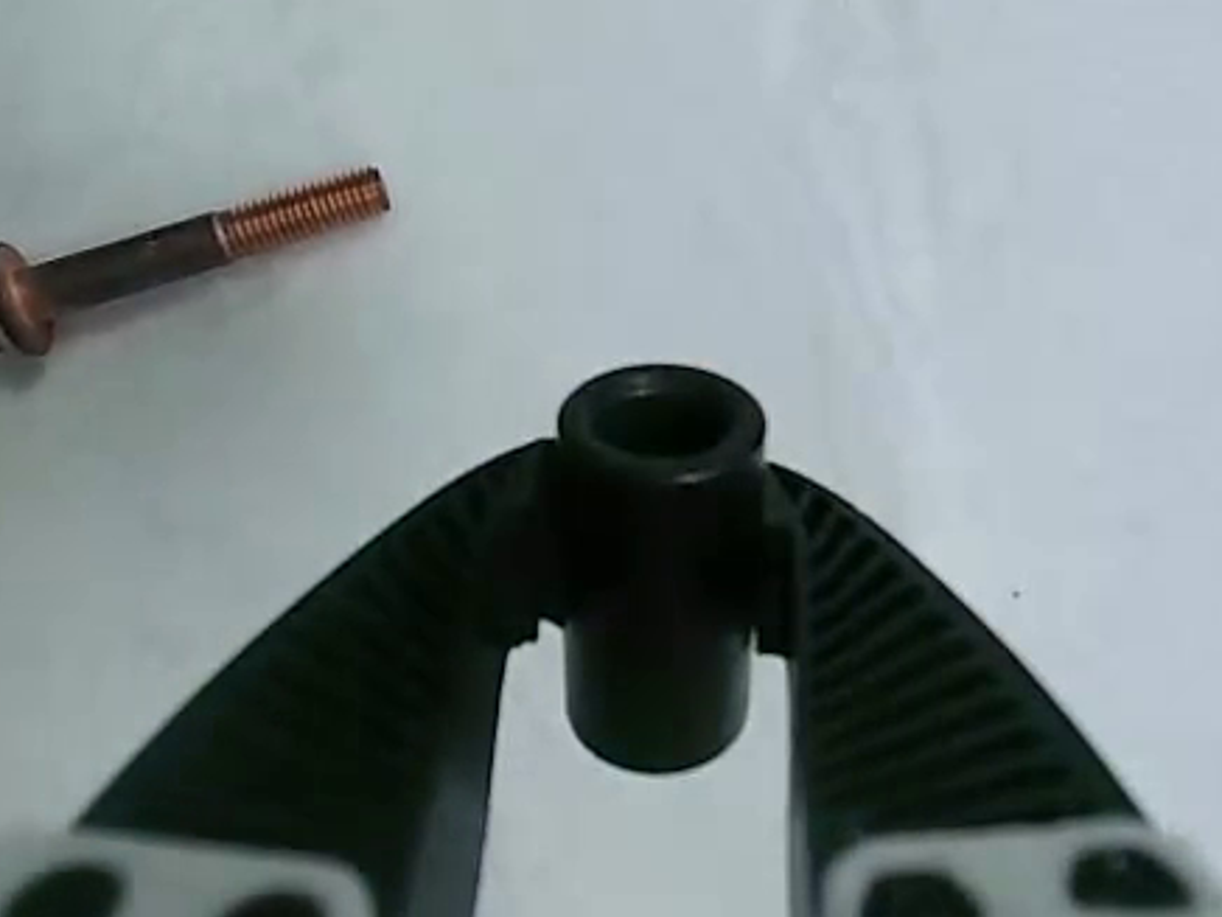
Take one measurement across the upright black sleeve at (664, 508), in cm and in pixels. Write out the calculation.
True size ≈ 4.3 cm
Endpoints: (661, 365), (672, 771)
Size in pixels = √((672 - 661)² + (771 - 365)²) = 406 px
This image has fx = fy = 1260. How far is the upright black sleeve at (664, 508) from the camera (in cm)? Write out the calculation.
Depth = focal length · true size / size in pixels = 1260 · 4.3 / 406 = 13.3 cm
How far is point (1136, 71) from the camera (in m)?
0.237
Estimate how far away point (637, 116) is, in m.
0.235
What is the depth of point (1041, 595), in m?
0.229
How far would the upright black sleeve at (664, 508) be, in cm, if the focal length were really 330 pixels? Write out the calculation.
Depth = focal length · true size / size in pixels = 330 · 4.3 / 406 = 3.5 cm
